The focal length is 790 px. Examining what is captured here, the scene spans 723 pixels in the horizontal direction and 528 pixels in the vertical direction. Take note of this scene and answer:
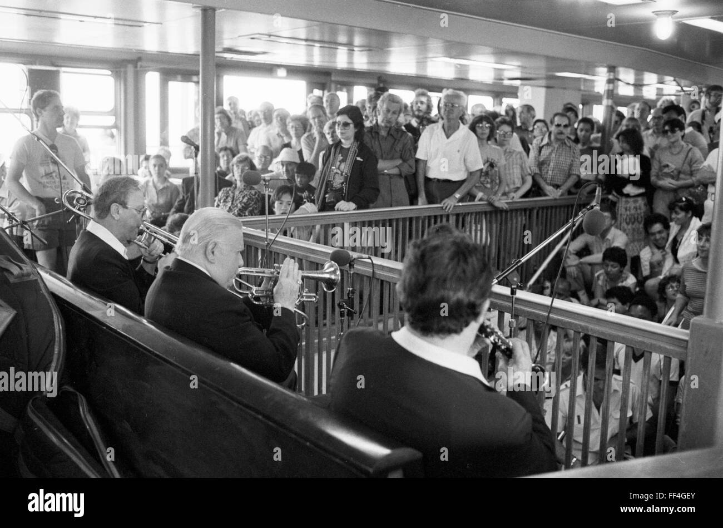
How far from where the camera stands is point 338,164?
555 cm

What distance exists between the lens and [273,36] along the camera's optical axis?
810 centimetres

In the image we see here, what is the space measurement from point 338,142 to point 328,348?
2393mm

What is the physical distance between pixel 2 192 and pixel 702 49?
301 inches

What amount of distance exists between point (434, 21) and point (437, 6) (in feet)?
0.58

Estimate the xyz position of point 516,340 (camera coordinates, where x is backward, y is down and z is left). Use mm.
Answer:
(-2160, 209, -426)

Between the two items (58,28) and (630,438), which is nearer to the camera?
(630,438)

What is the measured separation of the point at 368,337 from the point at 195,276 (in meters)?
1.00

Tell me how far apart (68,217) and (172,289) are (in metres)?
2.99

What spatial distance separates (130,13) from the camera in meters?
6.59

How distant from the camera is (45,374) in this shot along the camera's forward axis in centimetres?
261

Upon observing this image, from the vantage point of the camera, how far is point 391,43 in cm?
843

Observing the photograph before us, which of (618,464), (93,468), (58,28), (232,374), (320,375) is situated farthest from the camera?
(58,28)

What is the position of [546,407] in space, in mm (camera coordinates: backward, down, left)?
(-4145, 754, -972)

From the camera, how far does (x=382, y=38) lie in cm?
780

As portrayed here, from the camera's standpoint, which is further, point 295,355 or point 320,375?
point 320,375

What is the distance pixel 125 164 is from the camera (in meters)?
9.97

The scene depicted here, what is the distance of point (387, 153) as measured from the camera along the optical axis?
6.19m

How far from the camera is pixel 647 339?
223 cm

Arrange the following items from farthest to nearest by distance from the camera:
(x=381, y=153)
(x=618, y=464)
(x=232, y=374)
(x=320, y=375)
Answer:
1. (x=381, y=153)
2. (x=320, y=375)
3. (x=232, y=374)
4. (x=618, y=464)

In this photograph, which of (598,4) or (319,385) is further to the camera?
(598,4)

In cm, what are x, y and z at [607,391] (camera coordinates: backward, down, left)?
(-245, 40, -76)

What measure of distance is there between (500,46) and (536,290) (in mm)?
2366
